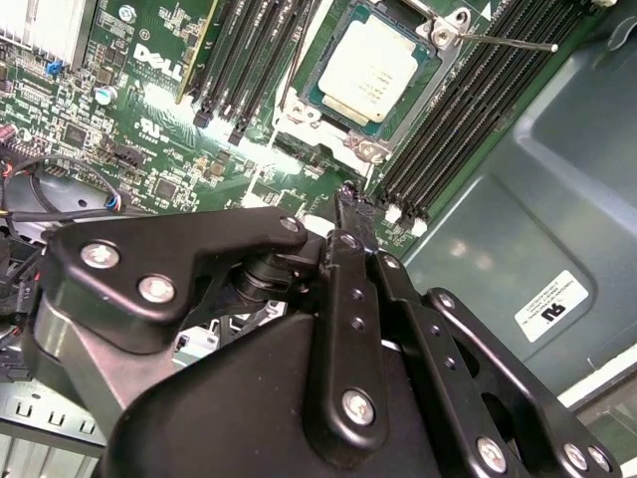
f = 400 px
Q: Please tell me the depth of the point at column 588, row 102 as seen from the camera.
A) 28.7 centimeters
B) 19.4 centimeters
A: B)
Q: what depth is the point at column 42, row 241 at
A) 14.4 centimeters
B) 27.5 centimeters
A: B)
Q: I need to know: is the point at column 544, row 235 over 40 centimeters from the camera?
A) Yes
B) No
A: B)
